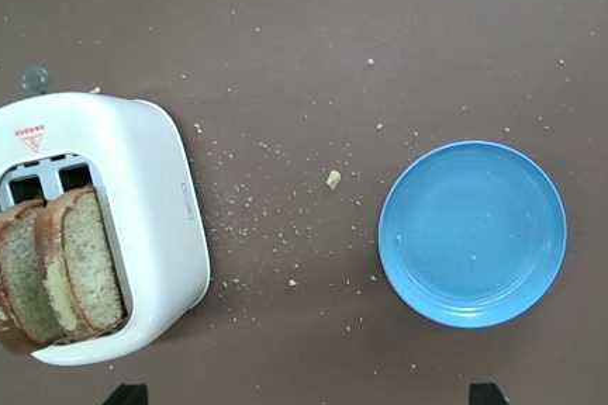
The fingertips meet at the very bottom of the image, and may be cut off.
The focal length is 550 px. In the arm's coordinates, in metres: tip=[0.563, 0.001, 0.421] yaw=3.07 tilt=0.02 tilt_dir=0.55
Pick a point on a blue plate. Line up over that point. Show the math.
Blue plate: pixel (473, 217)
Going straight down, the gripper lands at: (344, 206)
Offset right in the image ~ 0.139 m
Offset up in the image ~ -0.013 m
Image right, in the arm's axes = (cos(yaw), sin(yaw)) = (cos(3.07), sin(3.07)) = (-0.997, 0.072)
Image up, in the arm's axes = (-sin(yaw), cos(yaw)) = (-0.072, -0.997)
Move = offset right * image right + offset up * image up = 0.139 * (-0.997, 0.072) + (-0.013) * (-0.072, -0.997) = (-0.138, 0.023) m
New position = tip + move = (0.563, 0.001) + (-0.138, 0.023) = (0.425, 0.024) m
Distance to move = sqrt((-0.138)**2 + 0.023**2) = 0.140 m
Lined up already (within 0.02 m)? 0.140 >= 0.02, so no
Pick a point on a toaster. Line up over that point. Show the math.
Toaster: pixel (51, 144)
Going straight down, the gripper lands at: (344, 206)
Offset right in the image ~ -0.226 m
Offset up in the image ~ 0.074 m
Image right, in the arm's axes = (cos(yaw), sin(yaw)) = (cos(3.07), sin(3.07)) = (-0.997, 0.072)
Image up, in the arm's axes = (-sin(yaw), cos(yaw)) = (-0.072, -0.997)
Move = offset right * image right + offset up * image up = -0.226 * (-0.997, 0.072) + 0.074 * (-0.072, -0.997) = (0.220, -0.090) m
New position = tip + move = (0.563, 0.001) + (0.220, -0.090) = (0.783, -0.089) m
Distance to move = sqrt(0.220**2 + (-0.090)**2) = 0.238 m
Lined up already (within 0.02 m)? 0.238 >= 0.02, so no
